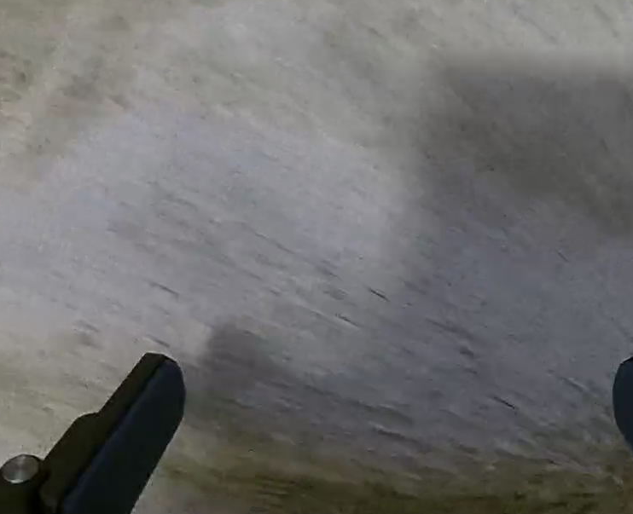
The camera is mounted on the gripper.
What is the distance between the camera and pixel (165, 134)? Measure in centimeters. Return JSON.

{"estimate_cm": 18.2}

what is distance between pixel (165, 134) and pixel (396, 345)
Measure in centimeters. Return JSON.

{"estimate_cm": 11.0}

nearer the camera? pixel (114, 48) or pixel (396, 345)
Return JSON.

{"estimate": "pixel (396, 345)"}

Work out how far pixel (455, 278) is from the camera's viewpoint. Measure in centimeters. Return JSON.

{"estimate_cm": 15.3}

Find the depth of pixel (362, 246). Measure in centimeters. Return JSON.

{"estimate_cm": 16.1}

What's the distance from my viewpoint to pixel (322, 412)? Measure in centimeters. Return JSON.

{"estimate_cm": 16.3}

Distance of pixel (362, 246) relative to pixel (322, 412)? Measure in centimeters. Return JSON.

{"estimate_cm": 5.5}

